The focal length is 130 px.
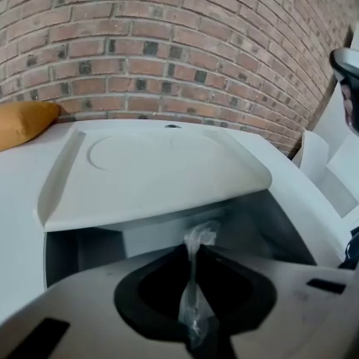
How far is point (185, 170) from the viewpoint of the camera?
135 mm

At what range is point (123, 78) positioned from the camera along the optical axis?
0.322 metres

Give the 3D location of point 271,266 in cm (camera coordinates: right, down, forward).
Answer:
(5.4, 5.2, 5.5)

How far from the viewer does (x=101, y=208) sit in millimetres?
88

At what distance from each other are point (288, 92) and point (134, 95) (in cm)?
75.7

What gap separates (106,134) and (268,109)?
735 millimetres

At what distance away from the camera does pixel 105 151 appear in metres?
0.135

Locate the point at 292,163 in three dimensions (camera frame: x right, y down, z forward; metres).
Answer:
(0.464, -0.071, 0.415)

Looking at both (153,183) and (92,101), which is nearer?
(153,183)

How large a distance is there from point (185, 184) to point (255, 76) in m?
0.602

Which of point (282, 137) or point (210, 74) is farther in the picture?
point (282, 137)

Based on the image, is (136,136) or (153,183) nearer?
(153,183)

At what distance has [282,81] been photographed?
1.374 feet

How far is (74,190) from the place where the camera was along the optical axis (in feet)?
0.301

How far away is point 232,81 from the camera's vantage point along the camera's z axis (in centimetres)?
40.2

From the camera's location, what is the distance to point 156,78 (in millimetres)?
350

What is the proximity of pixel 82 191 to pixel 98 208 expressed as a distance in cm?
2.4

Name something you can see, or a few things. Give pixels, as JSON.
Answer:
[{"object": "small package", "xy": [199, 240]}]
